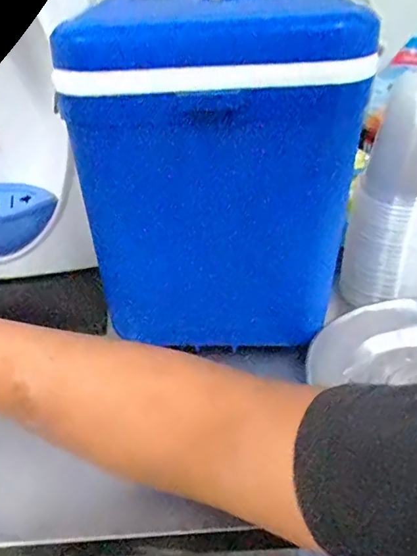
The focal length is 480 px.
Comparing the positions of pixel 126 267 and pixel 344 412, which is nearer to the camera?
pixel 344 412

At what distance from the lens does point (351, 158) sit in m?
0.382

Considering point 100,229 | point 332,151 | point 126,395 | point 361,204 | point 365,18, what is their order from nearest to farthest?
point 126,395, point 365,18, point 332,151, point 100,229, point 361,204

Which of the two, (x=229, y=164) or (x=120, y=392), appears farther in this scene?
(x=229, y=164)

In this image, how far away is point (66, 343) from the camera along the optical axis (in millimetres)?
287

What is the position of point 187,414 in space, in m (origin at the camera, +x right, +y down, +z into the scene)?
(-0.012, 0.077, 0.268)

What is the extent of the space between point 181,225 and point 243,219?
0.184ft

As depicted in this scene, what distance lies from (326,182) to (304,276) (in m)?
0.098

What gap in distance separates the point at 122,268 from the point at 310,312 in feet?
0.618

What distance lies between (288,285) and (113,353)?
23.4 centimetres

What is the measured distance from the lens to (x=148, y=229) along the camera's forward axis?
1.430 ft

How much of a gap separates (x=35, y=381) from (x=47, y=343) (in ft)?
0.080

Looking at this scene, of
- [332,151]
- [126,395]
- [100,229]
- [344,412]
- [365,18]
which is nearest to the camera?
[344,412]

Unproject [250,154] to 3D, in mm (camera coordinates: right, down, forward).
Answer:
(34, -98, 393)

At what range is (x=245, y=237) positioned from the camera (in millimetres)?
451

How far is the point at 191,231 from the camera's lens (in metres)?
0.447

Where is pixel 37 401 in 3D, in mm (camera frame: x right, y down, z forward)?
(-99, 72, 271)

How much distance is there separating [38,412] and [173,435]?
81mm

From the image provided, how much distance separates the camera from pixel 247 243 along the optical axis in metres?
0.454

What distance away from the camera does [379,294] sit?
0.518 meters

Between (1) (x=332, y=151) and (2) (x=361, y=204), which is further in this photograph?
(2) (x=361, y=204)

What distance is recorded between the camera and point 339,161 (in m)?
0.384

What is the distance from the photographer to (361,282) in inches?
20.61
